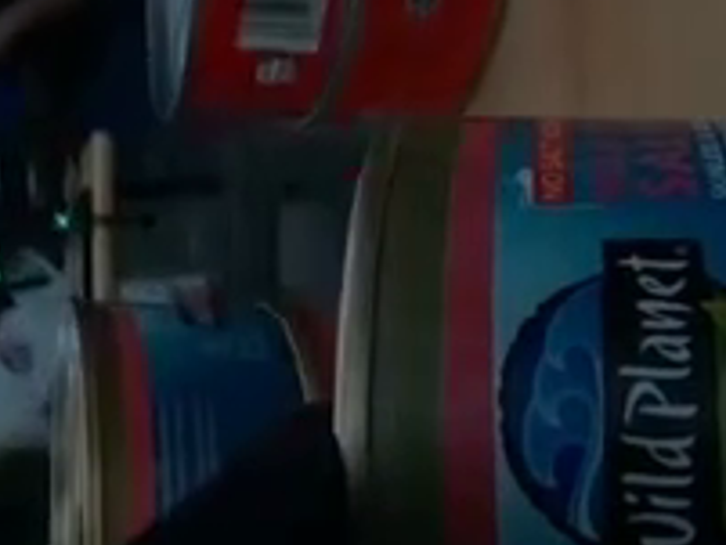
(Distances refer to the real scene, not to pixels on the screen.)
What distance separates pixel 637,81 from pixel 561,528? Tell me briefly. -> Approximately 12.3 cm.
Which of pixel 34,203 or pixel 406,185 is the shorter distance from the camera? Answer in a sentence. -> Pixel 406,185 is closer to the camera.
How much deeper does pixel 637,81 sit in the image than pixel 561,528? Answer in a sentence. -> That's about 10.5 cm.
I'd like to know which is nearer the camera: pixel 637,471 or pixel 153,254. Answer in a sentence. -> Pixel 637,471 sits closer.
How far from pixel 34,203 is pixel 153,254? Tell me briefly. -> Roughly 30.5 cm.
From this vantage point, how far off is pixel 644,474? Tell me briefly. -> Depth: 9.5 cm.
Find the real distance, not the image one, between pixel 406,185 and pixel 644,474. Tell me briefly. -> Roughly 3.4 cm in a straight line.
